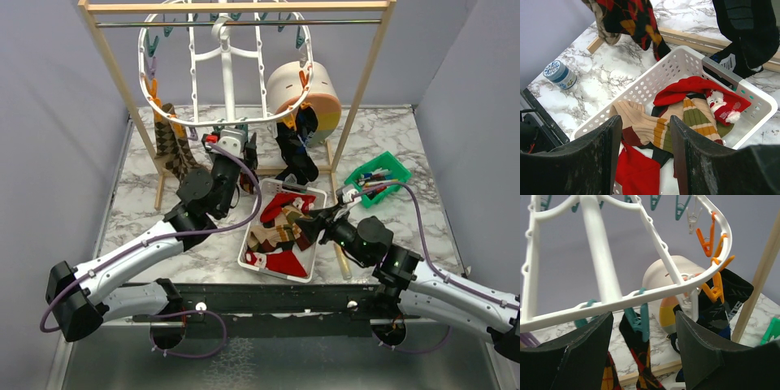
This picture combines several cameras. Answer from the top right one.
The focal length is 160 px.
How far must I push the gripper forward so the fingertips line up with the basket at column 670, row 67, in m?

approx. 0.199m

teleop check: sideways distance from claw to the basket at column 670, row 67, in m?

right: 0.049m

